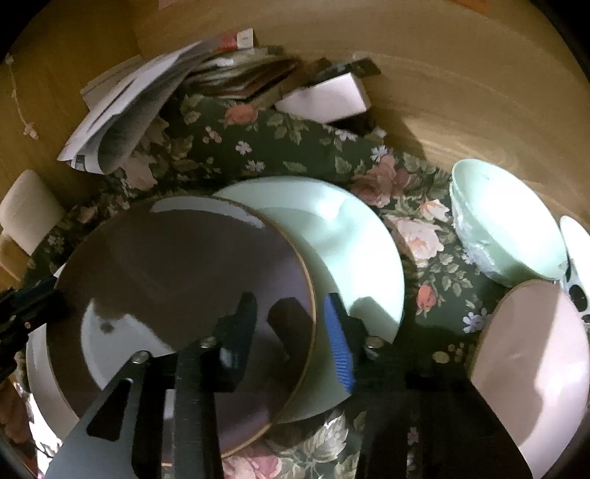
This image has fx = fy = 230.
Please compute the straight-line distance between the spot at x=388, y=155 and the green plate @ x=354, y=251.
=> 82 mm.
Depth reading at the brown plate @ x=177, y=295?
=> 149 mm.
How far does the green plate @ x=354, y=251 lie from the point of view of this shot?
=> 159 mm.
What's the distance from my viewpoint to the spot at x=205, y=254?
=> 165 mm.
Let me know the depth of the spot at x=388, y=155.
=> 160 mm.
Calculate the distance from the spot at x=258, y=133 to the brown plate @ x=177, y=295.
=> 130 mm.
Is the spot at x=258, y=133 nearer than 300 mm to the camera or not?
=> Yes.
Give me the range from the camera to the spot at x=336, y=118.
=> 158 mm.
